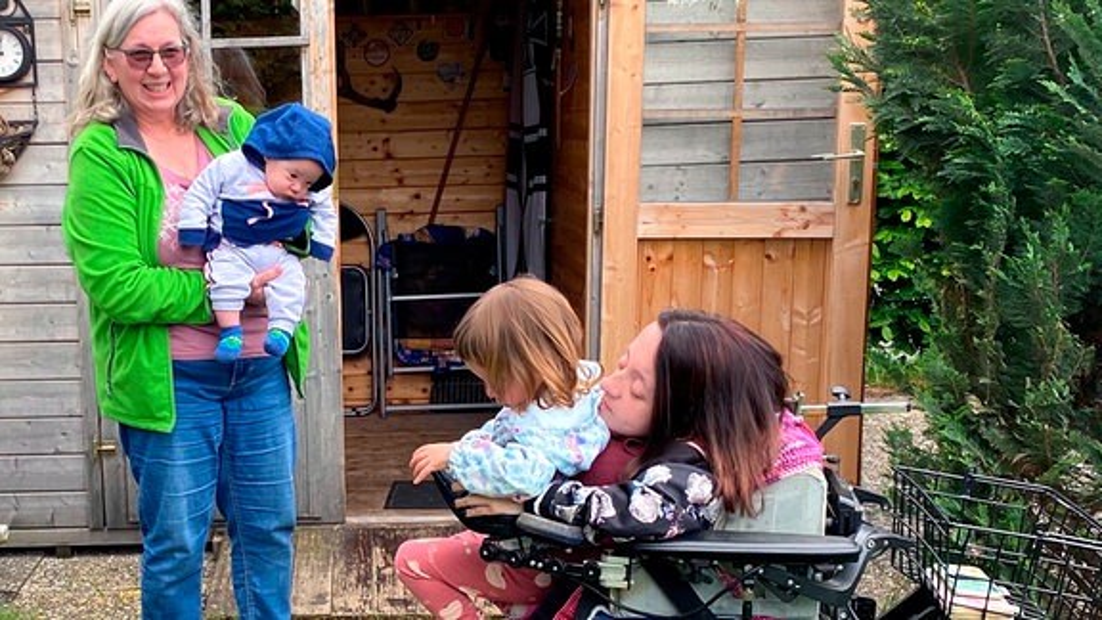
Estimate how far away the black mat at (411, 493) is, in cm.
377.0
